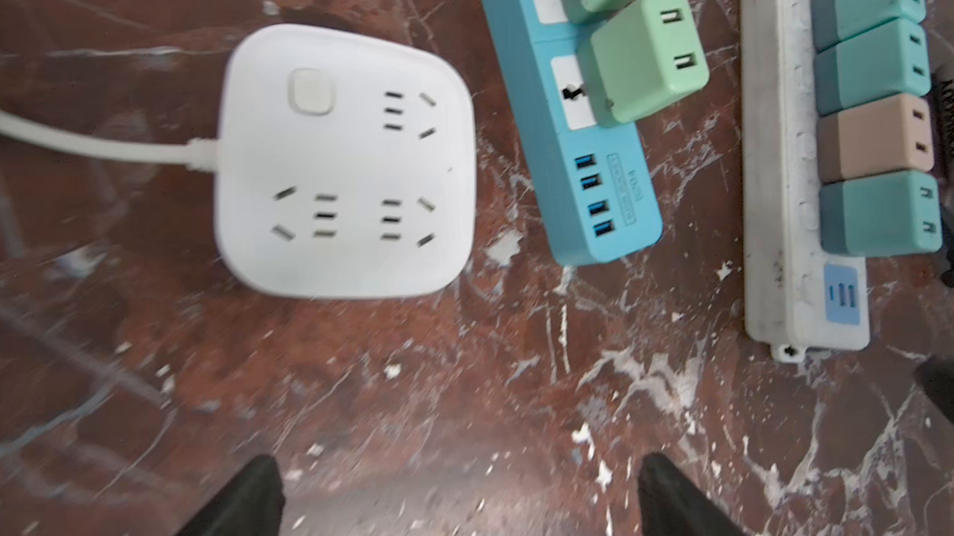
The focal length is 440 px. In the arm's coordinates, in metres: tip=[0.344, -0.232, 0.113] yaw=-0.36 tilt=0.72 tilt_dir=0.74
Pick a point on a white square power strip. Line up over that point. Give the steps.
White square power strip: pixel (344, 159)
Spot straight below the gripper: (364, 394)
Gap right in the image ≈ -0.017 m
Gap up in the image ≈ 0.088 m
Image right, in the arm's axes = (cos(yaw), sin(yaw)) = (cos(-0.36), sin(-0.36)) = (0.936, -0.352)
Image up, in the arm's axes = (-sin(yaw), cos(yaw)) = (0.352, 0.936)
Move = gap right × image right + gap up × image up = -0.017 × (0.936, -0.352) + 0.088 × (0.352, 0.936) = (0.015, 0.088) m
Target = tip + move = (0.344, -0.232) + (0.015, 0.088) = (0.359, -0.144) m
Length of the move = √(0.015² + 0.088²) = 0.089 m
Lined up before the move (within 0.02 m)? 0.089 ≥ 0.02, so no
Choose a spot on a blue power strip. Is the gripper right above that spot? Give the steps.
Blue power strip: pixel (575, 125)
Spot straight below the gripper: (364, 394)
Gap right in the image ≈ 0.090 m
Gap up in the image ≈ 0.115 m
Image right, in the arm's axes = (cos(yaw), sin(yaw)) = (cos(-0.36), sin(-0.36)) = (0.936, -0.352)
Image up, in the arm's axes = (-sin(yaw), cos(yaw)) = (0.352, 0.936)
Move = gap right × image right + gap up × image up = 0.090 × (0.936, -0.352) + 0.115 × (0.352, 0.936) = (0.125, 0.076) m
Target = tip + move = (0.344, -0.232) + (0.125, 0.076) = (0.469, -0.156) m
Length of the move = √(0.125² + 0.076²) = 0.146 m
Lined up (within 0.02 m)? 0.146 ≥ 0.02, so no
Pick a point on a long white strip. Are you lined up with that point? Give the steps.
Long white strip: pixel (781, 146)
Spot straight below the gripper: (364, 394)
Gap right in the image ≈ 0.247 m
Gap up in the image ≈ 0.127 m
Image right, in the arm's axes = (cos(yaw), sin(yaw)) = (cos(-0.36), sin(-0.36)) = (0.936, -0.352)
Image up, in the arm's axes = (-sin(yaw), cos(yaw)) = (0.352, 0.936)
Move = gap right × image right + gap up × image up = 0.247 × (0.936, -0.352) + 0.127 × (0.352, 0.936) = (0.276, 0.032) m
Target = tip + move = (0.344, -0.232) + (0.276, 0.032) = (0.620, -0.200) m
Length of the move = √(0.276² + 0.032²) = 0.278 m
Lined up (within 0.02 m)? 0.278 ≥ 0.02, so no
